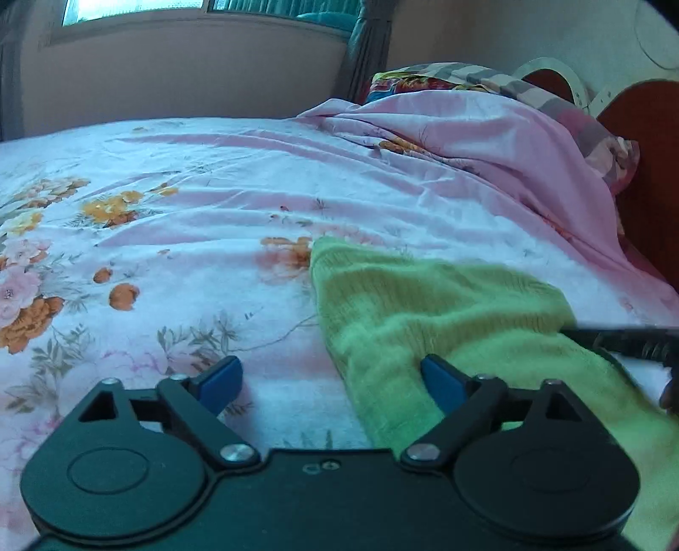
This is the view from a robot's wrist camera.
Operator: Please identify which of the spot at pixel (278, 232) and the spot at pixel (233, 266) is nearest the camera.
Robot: the spot at pixel (233, 266)
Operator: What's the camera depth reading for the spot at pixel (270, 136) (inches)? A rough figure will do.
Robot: about 20 inches
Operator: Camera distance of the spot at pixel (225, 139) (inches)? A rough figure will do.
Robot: about 17 inches
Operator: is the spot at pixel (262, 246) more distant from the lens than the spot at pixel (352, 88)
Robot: no
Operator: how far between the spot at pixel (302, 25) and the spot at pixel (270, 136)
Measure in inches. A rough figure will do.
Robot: about 44 inches
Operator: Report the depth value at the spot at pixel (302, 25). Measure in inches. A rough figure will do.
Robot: about 42 inches
